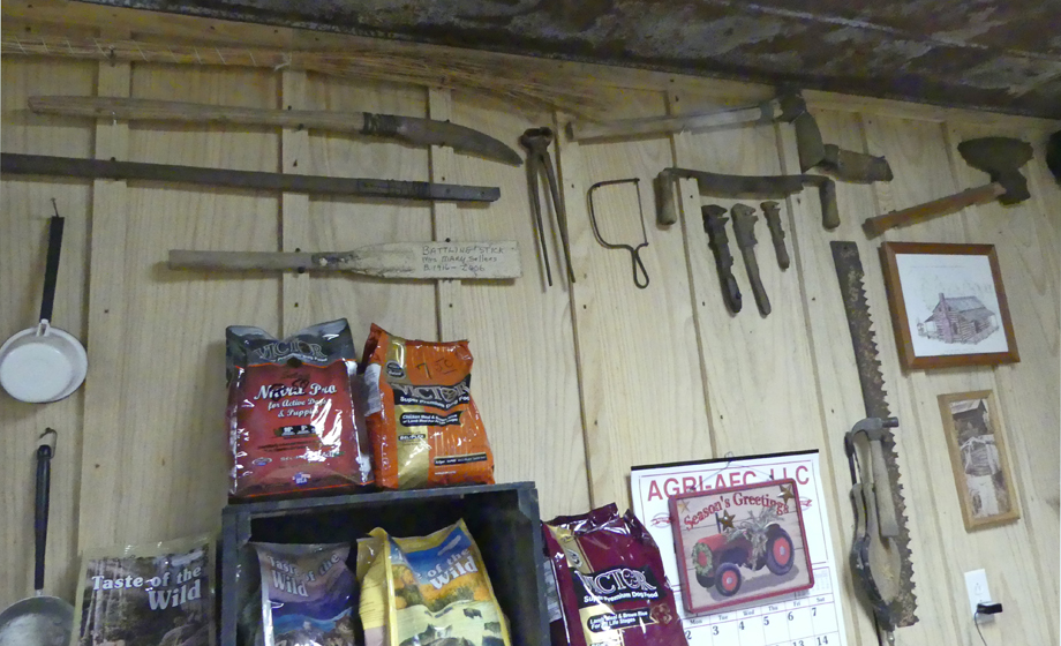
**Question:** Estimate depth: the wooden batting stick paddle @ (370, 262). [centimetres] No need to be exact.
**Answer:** 221 cm

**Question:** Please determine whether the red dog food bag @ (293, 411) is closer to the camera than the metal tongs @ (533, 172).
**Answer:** yes

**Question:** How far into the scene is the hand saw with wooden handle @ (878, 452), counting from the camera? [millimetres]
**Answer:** 2596 mm

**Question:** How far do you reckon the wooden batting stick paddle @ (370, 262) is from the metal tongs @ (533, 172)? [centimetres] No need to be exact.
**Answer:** 54 cm

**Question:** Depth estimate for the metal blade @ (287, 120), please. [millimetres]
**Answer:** 2233 mm

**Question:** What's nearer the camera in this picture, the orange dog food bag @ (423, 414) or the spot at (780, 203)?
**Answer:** the orange dog food bag @ (423, 414)

